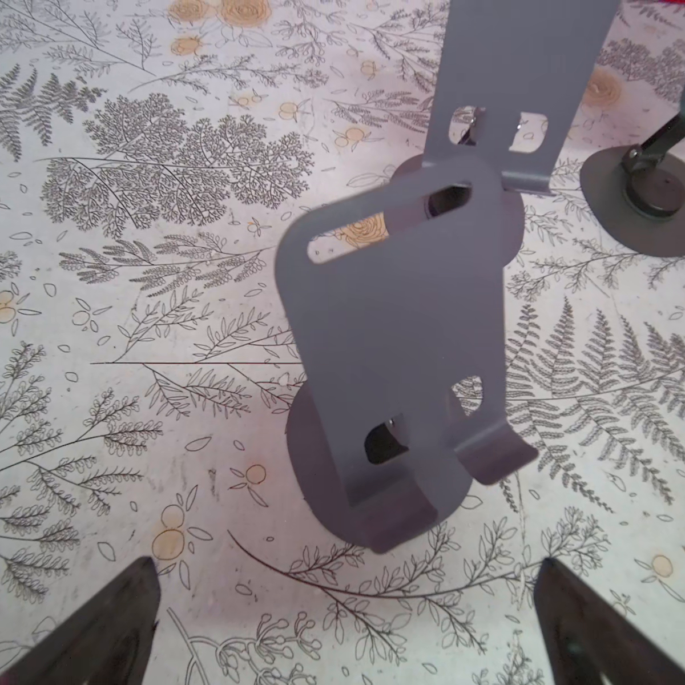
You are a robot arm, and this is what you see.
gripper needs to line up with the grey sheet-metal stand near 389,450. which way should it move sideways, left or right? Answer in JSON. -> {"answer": "right"}
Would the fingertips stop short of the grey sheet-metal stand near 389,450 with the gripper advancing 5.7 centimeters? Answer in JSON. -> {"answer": false}
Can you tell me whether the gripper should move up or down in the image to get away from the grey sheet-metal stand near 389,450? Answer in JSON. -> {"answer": "down"}
